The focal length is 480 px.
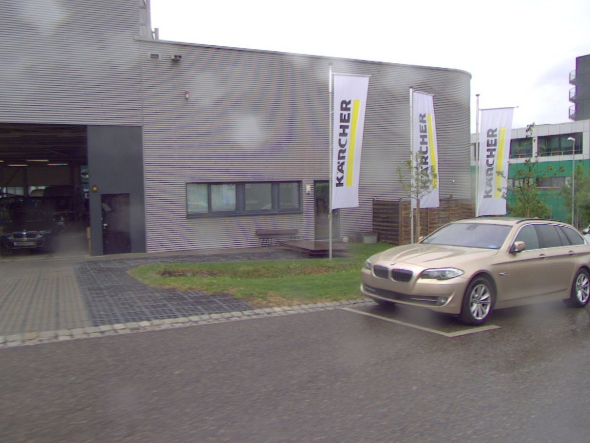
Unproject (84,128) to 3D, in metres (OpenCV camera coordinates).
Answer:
(-8.73, -3.69, 19.25)

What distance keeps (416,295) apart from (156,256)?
31.1ft

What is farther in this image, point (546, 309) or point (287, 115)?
point (287, 115)

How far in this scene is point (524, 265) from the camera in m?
7.62

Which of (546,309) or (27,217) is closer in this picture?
(546,309)

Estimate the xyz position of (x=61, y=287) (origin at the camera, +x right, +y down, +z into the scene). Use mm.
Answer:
(-4213, 1146, 8389)

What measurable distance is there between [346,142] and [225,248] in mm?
5566

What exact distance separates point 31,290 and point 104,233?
33.2 ft

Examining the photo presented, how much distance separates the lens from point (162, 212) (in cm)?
1769

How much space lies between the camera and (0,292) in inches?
308

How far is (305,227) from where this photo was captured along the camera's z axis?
67.2 feet

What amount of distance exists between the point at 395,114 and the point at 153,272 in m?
15.3

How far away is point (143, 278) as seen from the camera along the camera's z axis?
9.39m

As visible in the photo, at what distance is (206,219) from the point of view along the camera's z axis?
726 inches

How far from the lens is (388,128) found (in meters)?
22.2

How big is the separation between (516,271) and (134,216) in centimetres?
1347

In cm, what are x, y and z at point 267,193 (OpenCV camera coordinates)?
(-118, -111, 1974)

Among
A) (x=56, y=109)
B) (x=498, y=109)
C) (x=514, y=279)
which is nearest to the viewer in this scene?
(x=514, y=279)

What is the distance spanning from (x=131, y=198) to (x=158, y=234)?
1.64 metres

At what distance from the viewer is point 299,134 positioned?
20.1 metres

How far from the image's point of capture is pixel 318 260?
14354 millimetres

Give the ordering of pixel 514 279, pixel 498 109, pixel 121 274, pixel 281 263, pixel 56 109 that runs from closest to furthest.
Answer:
pixel 514 279
pixel 121 274
pixel 281 263
pixel 56 109
pixel 498 109

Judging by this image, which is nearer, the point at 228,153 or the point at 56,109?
the point at 56,109
